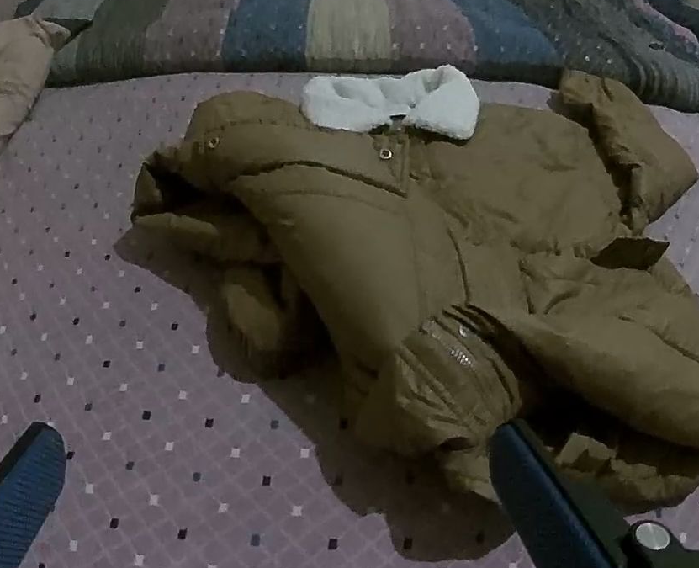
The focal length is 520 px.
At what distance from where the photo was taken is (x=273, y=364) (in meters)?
0.44

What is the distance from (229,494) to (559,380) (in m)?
0.26

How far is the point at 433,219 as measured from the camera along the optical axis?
43.5cm

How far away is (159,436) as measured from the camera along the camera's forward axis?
1.318ft

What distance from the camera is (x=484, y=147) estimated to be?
0.66 m

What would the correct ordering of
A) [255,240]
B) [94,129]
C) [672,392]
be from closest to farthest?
1. [672,392]
2. [255,240]
3. [94,129]

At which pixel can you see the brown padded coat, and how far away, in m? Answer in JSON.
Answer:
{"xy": [451, 259], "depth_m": 0.415}

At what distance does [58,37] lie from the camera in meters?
0.79

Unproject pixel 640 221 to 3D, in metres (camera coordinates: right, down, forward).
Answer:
(0.357, -0.074, 0.562)

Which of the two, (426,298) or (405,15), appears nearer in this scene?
(426,298)

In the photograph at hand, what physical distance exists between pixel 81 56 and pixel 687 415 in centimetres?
103.2

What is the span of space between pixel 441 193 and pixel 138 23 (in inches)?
26.67

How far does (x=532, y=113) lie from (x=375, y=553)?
0.61 m

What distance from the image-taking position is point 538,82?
766mm

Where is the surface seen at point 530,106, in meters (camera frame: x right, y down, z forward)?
(0.285, -0.269, 0.741)

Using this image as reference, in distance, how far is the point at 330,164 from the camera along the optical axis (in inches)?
16.73

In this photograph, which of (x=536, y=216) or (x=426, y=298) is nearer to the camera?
(x=426, y=298)

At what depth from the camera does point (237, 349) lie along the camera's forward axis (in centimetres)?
46.9
